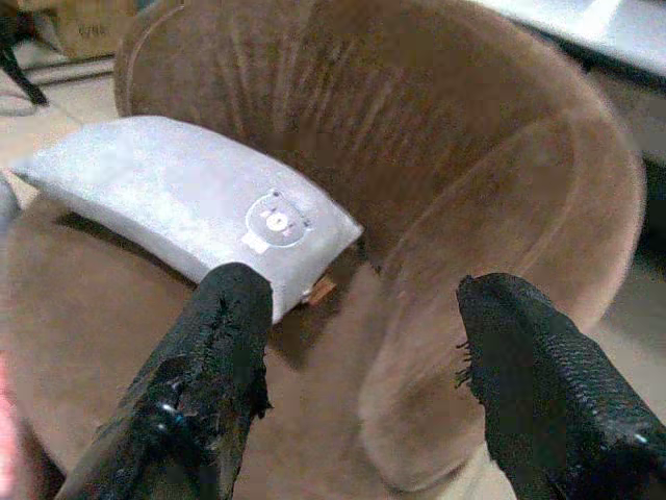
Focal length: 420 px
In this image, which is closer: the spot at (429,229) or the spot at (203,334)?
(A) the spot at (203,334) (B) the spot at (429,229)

A

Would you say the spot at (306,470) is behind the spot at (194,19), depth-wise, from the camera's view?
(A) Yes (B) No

B

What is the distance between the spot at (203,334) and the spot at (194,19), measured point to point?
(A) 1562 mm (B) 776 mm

B

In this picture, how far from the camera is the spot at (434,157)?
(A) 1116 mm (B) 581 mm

B

